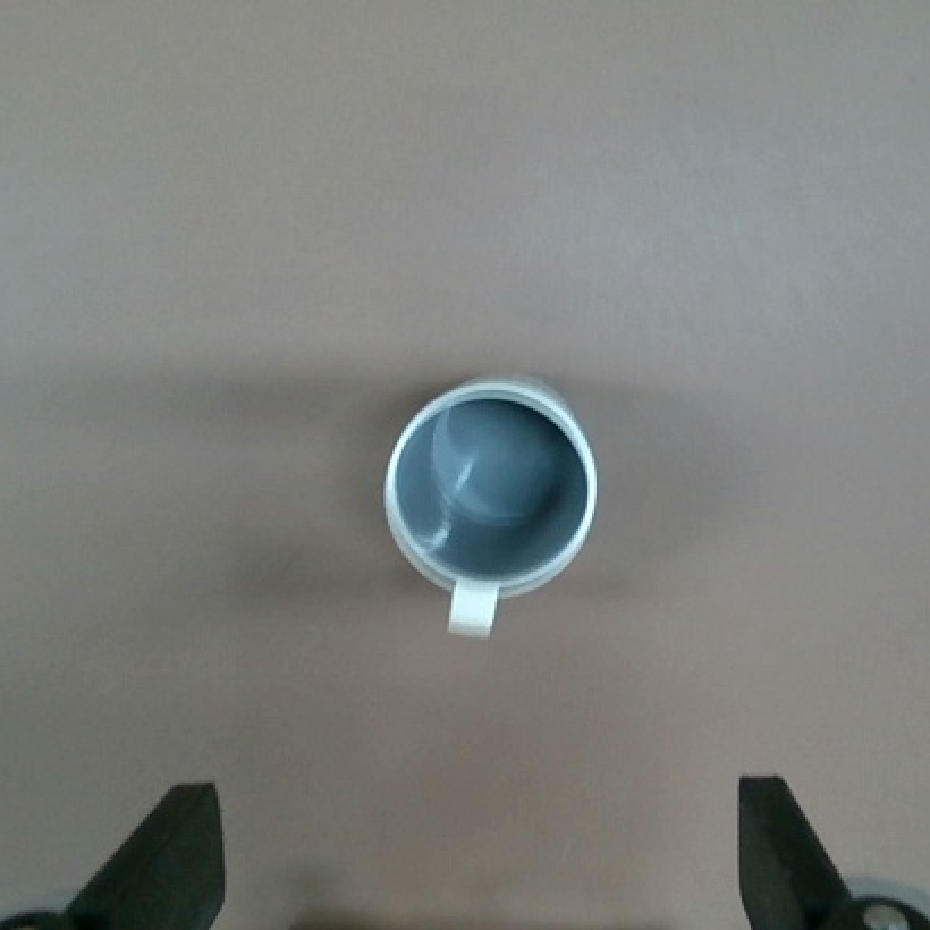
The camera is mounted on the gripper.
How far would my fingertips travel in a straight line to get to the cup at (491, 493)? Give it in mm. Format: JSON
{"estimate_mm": 261}
